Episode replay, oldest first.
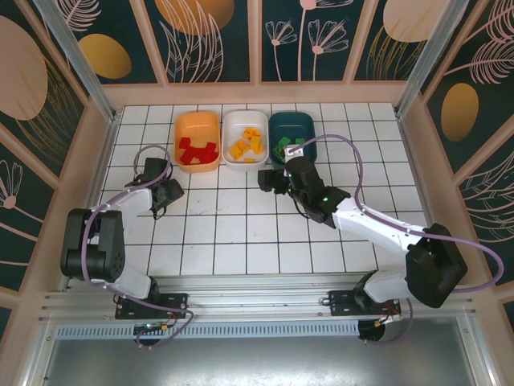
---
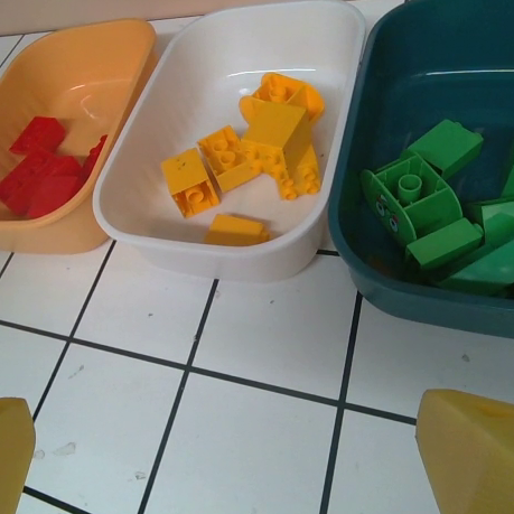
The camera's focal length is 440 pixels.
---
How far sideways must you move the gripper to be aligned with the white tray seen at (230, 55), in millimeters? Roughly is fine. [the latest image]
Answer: Right 13 mm
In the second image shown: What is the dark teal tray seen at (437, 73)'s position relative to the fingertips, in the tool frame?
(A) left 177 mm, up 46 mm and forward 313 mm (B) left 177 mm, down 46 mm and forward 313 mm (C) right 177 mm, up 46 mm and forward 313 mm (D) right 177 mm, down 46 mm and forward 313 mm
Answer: C
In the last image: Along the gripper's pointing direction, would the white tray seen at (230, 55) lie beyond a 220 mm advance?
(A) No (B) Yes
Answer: B
